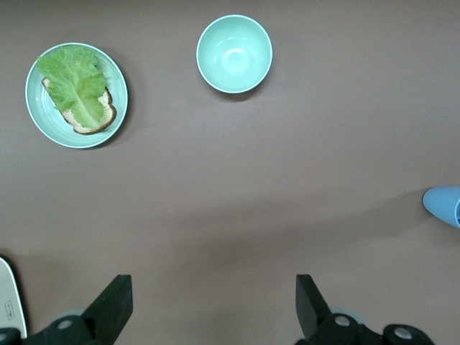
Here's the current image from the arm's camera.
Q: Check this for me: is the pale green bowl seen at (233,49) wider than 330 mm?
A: no
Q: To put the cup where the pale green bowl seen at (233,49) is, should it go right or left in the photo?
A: left
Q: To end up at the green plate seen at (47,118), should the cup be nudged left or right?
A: left
